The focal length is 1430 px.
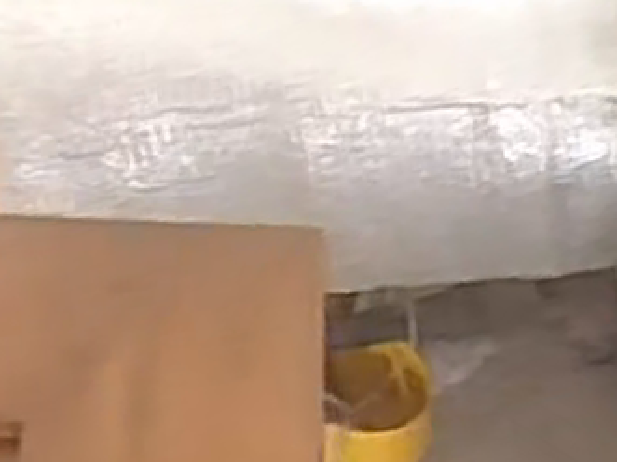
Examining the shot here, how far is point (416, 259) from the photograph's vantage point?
3.949 ft

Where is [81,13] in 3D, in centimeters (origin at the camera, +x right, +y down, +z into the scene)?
(-18.6, -17.8, 115.9)

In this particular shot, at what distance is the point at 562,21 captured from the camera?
113.2 cm

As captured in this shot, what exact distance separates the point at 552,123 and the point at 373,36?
0.156 meters

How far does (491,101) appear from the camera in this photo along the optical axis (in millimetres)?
1131

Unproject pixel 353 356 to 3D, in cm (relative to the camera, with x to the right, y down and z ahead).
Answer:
(5.7, 16.3, 186.1)

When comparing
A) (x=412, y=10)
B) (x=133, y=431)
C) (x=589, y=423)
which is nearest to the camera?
(x=133, y=431)

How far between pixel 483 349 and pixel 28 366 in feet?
4.668

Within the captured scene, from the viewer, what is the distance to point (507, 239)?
1191 mm

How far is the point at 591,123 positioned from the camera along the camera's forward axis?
3.714 ft

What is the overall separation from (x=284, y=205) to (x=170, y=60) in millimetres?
151

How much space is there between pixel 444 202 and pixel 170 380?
52.7 centimetres

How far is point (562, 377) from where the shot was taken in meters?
2.041

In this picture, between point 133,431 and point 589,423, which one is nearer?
point 133,431

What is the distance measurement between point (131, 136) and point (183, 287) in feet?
1.596

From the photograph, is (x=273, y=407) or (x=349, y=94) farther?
(x=349, y=94)

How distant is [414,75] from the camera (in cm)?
113.7

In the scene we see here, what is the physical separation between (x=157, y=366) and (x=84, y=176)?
0.535 m

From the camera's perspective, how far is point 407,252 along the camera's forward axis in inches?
47.16

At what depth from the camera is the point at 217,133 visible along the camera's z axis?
1170 mm

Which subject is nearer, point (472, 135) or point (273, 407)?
point (273, 407)

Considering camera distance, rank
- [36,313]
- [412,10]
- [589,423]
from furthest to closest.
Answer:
[589,423] > [412,10] > [36,313]

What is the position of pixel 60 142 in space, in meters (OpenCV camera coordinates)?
(-0.209, -0.075, 1.193)
